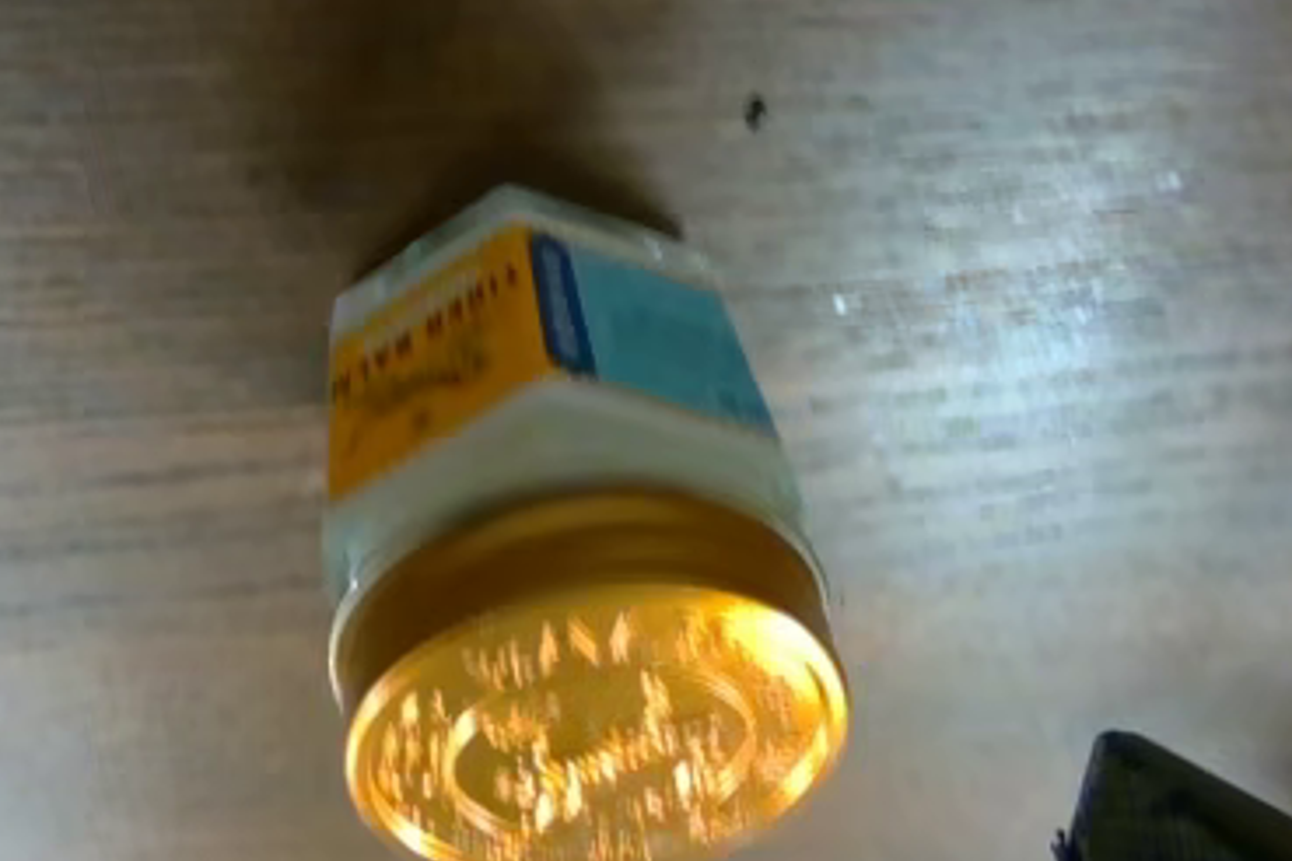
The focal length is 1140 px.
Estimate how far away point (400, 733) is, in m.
0.082
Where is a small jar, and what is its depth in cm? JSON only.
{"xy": [582, 652], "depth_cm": 7.8}
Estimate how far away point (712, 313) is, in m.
0.108
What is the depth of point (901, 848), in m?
0.211
